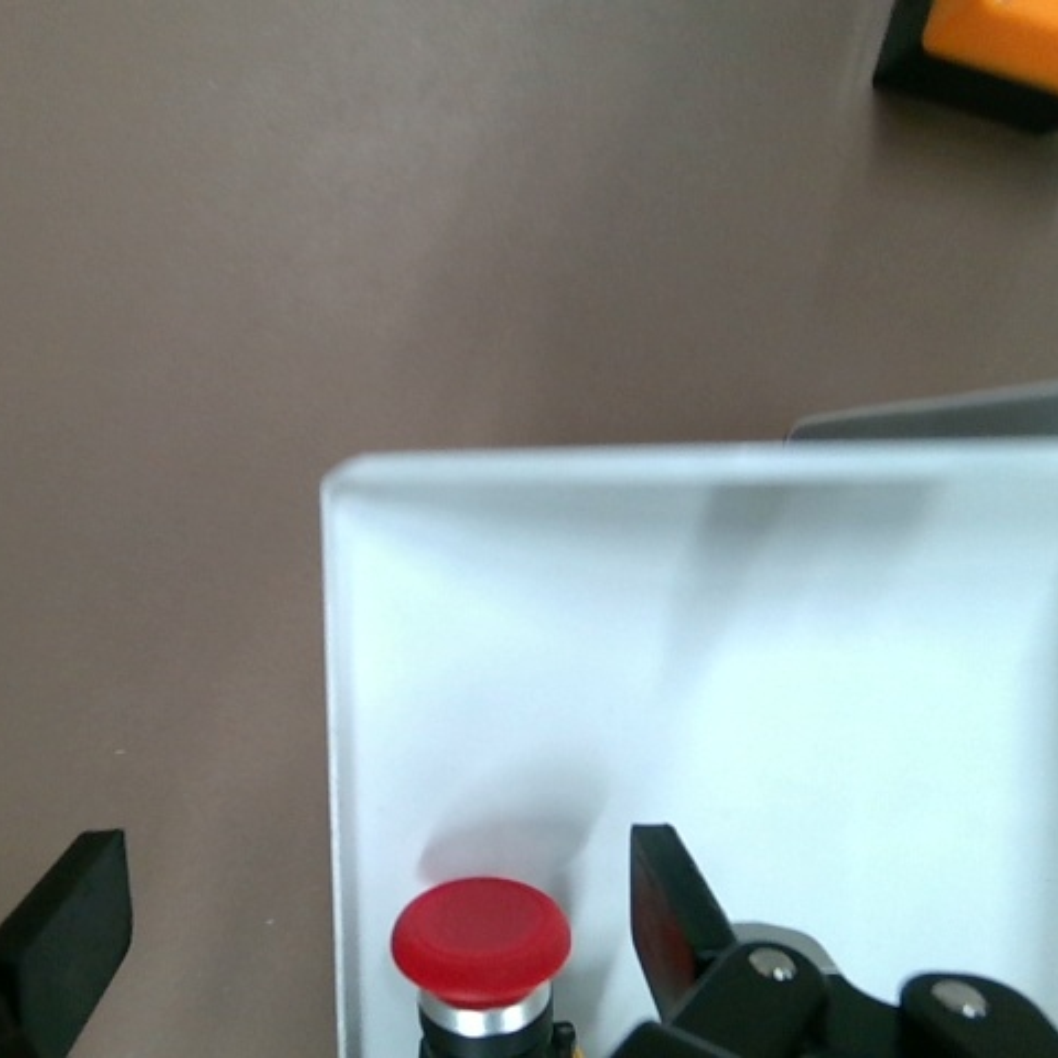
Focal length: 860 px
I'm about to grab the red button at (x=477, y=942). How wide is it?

About 37 millimeters

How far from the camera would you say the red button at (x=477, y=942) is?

About 176 millimeters

